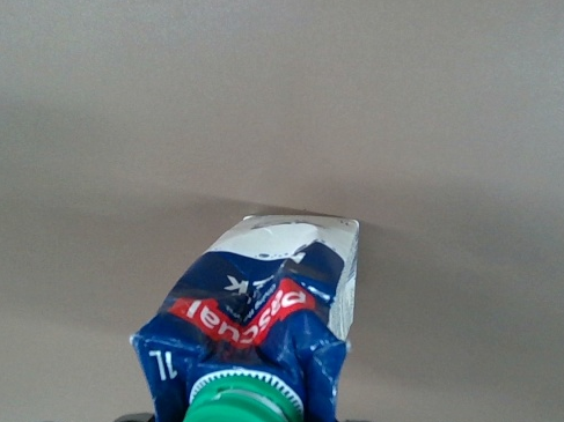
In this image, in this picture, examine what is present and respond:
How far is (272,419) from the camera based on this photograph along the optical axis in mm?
104

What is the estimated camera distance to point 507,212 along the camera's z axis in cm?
28.7

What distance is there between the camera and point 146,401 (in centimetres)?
34.0

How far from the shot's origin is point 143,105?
0.279 m

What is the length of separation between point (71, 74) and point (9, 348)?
0.211 meters

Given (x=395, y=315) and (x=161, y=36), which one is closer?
(x=161, y=36)

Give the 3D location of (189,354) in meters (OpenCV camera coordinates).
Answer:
(-0.025, 0.039, 0.119)

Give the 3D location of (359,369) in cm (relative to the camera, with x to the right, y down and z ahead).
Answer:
(5.7, 11.7, 32.3)

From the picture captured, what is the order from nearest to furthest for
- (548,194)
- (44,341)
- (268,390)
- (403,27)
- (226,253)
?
1. (268,390)
2. (226,253)
3. (403,27)
4. (548,194)
5. (44,341)

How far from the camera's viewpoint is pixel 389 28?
262 mm

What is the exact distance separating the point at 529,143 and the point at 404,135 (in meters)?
0.077

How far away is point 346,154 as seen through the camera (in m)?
0.282

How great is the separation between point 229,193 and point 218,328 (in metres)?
0.170

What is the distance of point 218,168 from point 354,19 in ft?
0.392

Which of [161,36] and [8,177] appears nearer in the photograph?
[161,36]

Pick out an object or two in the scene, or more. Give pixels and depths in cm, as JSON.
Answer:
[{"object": "carton", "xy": [269, 302], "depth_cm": 13.3}]

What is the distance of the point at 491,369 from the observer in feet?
1.046

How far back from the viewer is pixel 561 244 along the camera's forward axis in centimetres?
29.2
